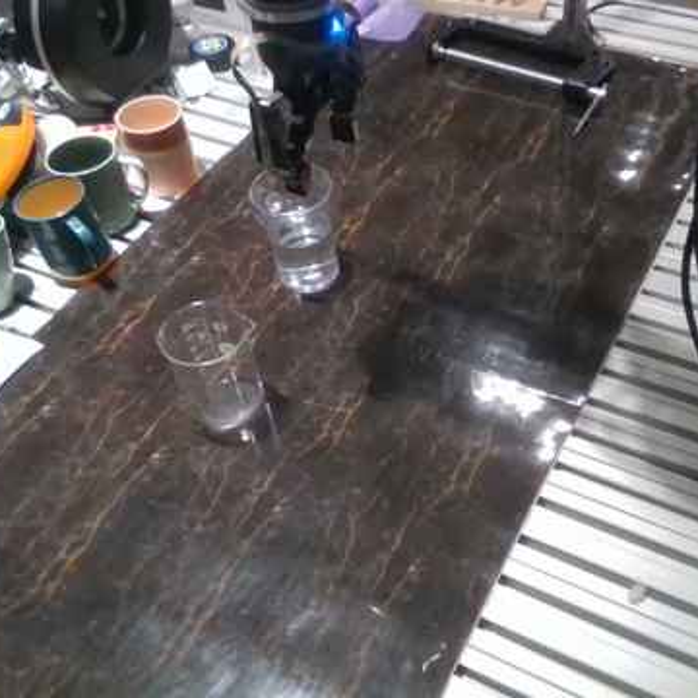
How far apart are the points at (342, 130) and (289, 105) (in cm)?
11.4
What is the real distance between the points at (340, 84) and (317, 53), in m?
0.074
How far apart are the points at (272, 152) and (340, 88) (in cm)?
9.0
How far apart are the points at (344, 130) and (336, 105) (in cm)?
2.7
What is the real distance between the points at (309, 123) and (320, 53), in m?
0.066
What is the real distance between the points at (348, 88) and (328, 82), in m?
0.032
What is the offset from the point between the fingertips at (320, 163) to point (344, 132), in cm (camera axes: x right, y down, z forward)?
2.0, -3.4, 2.0
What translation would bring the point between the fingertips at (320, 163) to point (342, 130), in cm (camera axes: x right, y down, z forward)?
1.8, -3.6, 1.9
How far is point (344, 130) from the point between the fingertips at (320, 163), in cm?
4.4
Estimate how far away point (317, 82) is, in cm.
76.4
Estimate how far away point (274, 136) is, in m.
0.734
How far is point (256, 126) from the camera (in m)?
0.736
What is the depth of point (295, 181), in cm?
79.2
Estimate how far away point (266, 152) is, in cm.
75.7
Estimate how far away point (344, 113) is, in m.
0.838
